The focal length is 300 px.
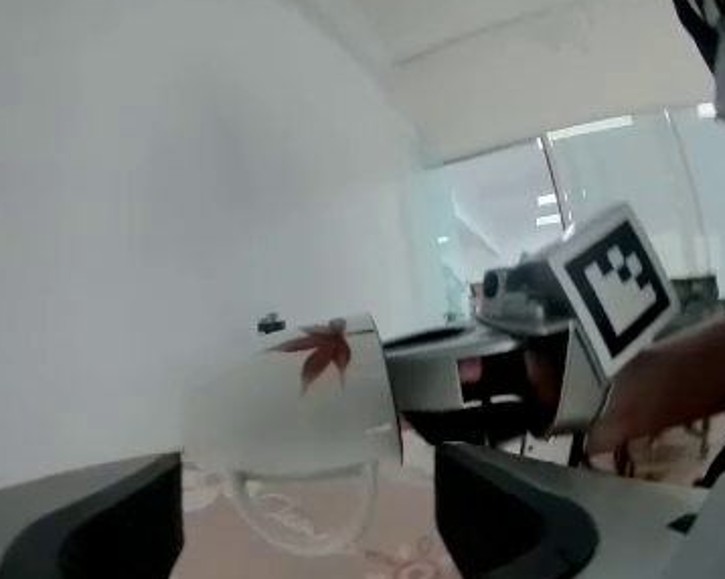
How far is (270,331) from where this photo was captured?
709 mm

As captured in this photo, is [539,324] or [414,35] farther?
[414,35]

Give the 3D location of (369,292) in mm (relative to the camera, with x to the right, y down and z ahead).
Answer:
(31, 13, 1311)

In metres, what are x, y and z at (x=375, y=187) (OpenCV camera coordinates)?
(0.074, -0.521, 1.524)

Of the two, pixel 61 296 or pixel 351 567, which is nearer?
pixel 351 567

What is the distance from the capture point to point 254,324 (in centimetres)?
75.5

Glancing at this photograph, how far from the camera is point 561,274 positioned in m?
0.13

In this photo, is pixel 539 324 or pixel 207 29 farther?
pixel 207 29

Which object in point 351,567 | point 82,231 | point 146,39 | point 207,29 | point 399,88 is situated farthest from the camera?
point 399,88

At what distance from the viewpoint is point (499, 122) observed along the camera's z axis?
2406mm

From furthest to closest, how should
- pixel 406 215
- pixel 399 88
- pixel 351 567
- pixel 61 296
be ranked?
1. pixel 399 88
2. pixel 406 215
3. pixel 61 296
4. pixel 351 567

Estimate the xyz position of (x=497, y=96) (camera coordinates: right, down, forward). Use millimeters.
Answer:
(1202, -1655, 2349)

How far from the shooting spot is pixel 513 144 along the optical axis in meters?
2.43

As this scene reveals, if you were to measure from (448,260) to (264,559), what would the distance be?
7.987ft

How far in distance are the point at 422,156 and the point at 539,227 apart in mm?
1266

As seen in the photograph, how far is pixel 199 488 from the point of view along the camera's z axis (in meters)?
0.38

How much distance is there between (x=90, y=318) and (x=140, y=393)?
0.18 metres

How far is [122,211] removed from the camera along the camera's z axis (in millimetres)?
489

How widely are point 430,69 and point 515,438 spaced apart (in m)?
3.16

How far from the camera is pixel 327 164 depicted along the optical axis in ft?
3.83

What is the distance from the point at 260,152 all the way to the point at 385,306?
0.87 m

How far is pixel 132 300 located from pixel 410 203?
1.72m

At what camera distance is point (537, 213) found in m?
2.63
